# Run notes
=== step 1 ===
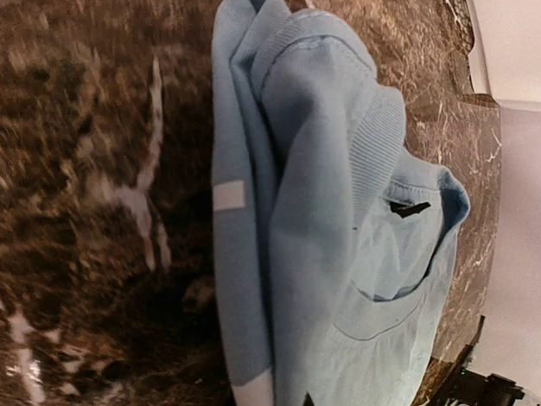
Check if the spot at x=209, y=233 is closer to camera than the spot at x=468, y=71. Yes.
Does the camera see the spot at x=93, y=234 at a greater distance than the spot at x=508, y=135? No.
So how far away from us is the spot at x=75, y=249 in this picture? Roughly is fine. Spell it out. Eight centimetres.
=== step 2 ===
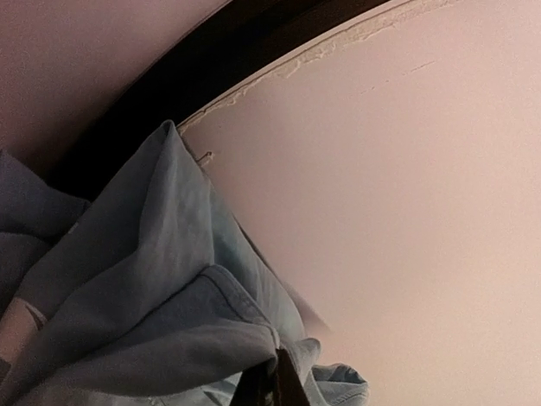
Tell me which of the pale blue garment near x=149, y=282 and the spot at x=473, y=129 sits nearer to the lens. The pale blue garment near x=149, y=282.
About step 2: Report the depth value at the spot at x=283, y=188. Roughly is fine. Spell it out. Eighteen centimetres.
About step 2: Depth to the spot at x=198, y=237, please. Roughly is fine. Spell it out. Ten centimetres.
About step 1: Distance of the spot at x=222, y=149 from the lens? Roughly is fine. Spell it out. Seven centimetres.
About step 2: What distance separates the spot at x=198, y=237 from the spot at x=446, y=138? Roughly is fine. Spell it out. Fourteen centimetres.
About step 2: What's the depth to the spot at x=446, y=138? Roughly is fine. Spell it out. Fourteen centimetres.
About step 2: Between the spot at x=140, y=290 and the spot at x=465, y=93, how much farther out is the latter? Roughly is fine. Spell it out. Five centimetres.
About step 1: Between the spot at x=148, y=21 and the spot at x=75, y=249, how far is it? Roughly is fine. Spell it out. Eight centimetres.
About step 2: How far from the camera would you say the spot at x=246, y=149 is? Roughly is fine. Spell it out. Seventeen centimetres.
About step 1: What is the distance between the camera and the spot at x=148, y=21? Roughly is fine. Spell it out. Eight centimetres.
